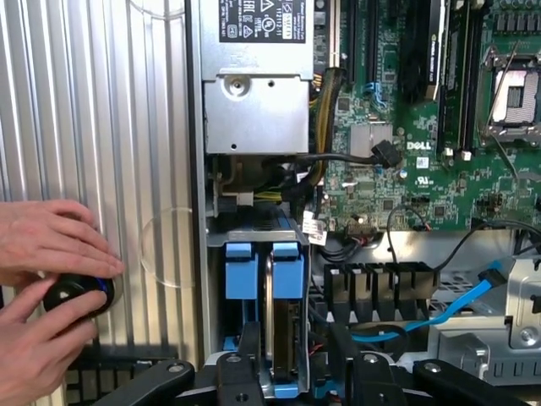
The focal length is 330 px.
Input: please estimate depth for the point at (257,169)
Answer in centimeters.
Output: 35.1 cm.
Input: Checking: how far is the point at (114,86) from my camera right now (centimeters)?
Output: 35.6 cm.
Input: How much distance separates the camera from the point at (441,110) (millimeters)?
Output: 346 mm.
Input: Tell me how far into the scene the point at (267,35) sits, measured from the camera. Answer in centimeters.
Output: 19.3 cm.
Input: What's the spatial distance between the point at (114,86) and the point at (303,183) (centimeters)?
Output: 23.6 cm.
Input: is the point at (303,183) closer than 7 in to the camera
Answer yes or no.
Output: No.
